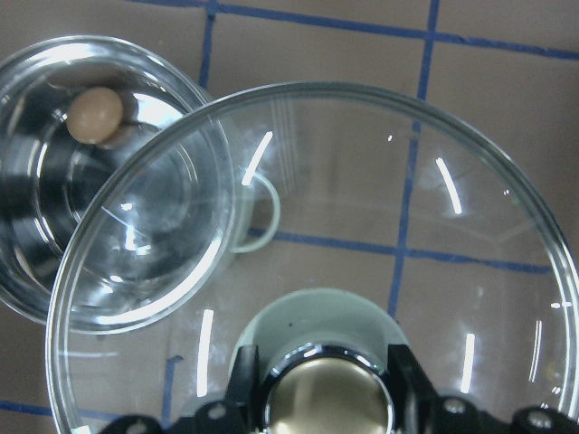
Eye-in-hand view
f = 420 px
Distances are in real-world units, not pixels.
Based on this photo, what's the distance between pixel (50, 125) and pixel (395, 46)? Answer: Just about 0.359 m.
Based on this photo, what's the distance between pixel (114, 208) and pixel (263, 108)? Answer: Just about 0.084 m.
Based on this photo, what's the distance between pixel (305, 348) and pixel (514, 120)? Answer: Just about 0.431 m.
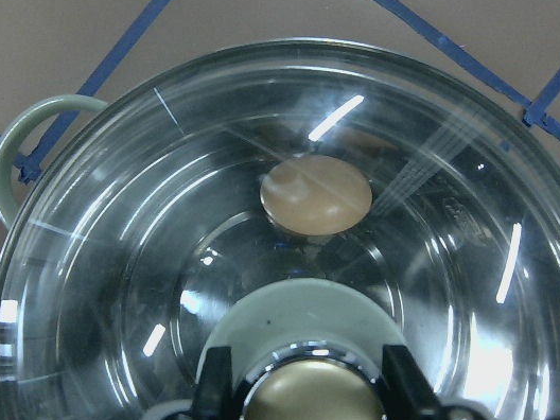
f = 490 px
Based on this photo, what's the distance between pixel (248, 314) and pixel (536, 3)? Answer: Just about 0.306 m.
Based on this photo, what's the distance between pixel (176, 79) and pixel (267, 70)? Answer: Just about 0.036 m.
Based on this photo, what's the distance between pixel (309, 194) and pixel (147, 203)? Answer: Just about 0.084 m.
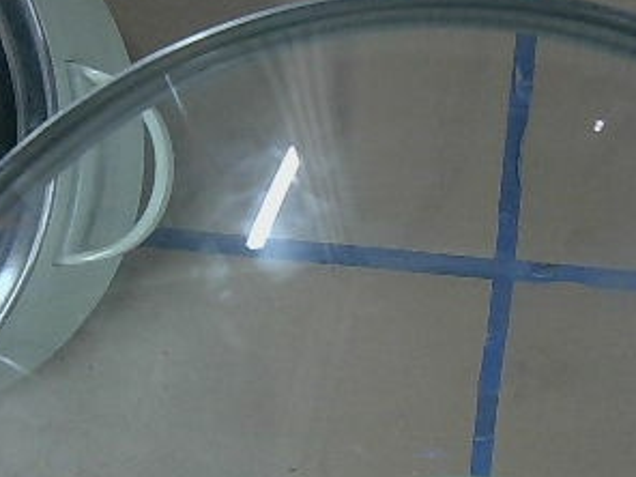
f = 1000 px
Based on this photo, what's the distance between pixel (102, 405) and pixel (61, 52)? Answer: Just about 0.193 m.
Based on this photo, what's the distance between pixel (467, 355) and pixel (400, 411)? Answer: Just about 0.043 m.
Based on this photo, what's the distance between pixel (619, 405) and pixel (447, 465)? Answer: Just about 0.090 m.
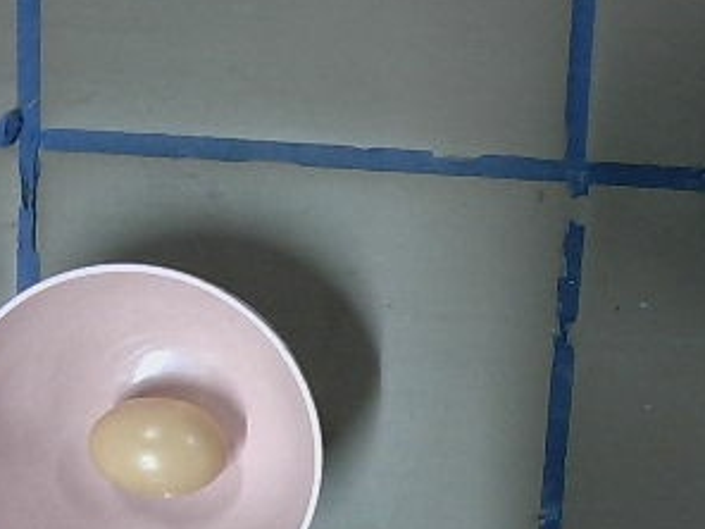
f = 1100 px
Based on this photo, what's the distance between pixel (468, 156) and pixel (39, 165)? Answer: Just about 0.188 m.
Based on this photo, what's the distance between pixel (329, 53) and pixel (332, 29)? Answer: Just about 0.010 m.
Based on this photo, what's the distance between pixel (156, 234) and pixel (53, 79)? Answer: Just about 0.079 m.
